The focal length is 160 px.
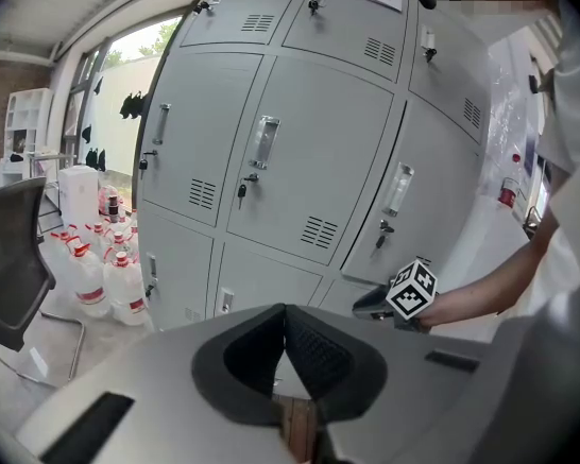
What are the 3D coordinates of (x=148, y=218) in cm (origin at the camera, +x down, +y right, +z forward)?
(-3.9, -42.1, 37.9)

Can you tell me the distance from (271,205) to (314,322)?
0.941ft

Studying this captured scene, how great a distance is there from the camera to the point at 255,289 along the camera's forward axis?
1.386 ft

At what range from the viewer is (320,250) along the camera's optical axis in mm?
369

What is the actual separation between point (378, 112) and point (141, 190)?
2.074ft

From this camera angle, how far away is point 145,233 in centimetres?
39.7

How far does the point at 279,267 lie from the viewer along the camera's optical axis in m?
0.39

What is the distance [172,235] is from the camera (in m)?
0.39

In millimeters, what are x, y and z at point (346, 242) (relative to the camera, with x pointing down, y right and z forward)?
(25, 130, 358)

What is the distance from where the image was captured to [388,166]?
29.4 cm

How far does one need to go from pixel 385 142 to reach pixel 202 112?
40.5cm

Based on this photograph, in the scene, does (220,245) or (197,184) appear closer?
(197,184)

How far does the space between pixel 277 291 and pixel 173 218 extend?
1.136ft

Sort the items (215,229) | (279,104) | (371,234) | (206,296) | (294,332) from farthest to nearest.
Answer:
(206,296), (215,229), (371,234), (279,104), (294,332)

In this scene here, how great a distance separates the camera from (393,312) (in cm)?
28.8

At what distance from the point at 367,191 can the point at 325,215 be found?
4.00 inches

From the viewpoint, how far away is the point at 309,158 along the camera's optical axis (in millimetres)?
306

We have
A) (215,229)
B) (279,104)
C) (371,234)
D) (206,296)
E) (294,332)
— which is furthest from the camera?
(206,296)

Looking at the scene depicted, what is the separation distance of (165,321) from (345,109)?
95.2 cm

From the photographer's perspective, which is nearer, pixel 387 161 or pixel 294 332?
pixel 294 332

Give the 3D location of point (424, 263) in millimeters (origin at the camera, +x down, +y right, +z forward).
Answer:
(83, 345, 345)

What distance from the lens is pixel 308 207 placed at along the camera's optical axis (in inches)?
13.34

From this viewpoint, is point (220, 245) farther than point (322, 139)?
Yes
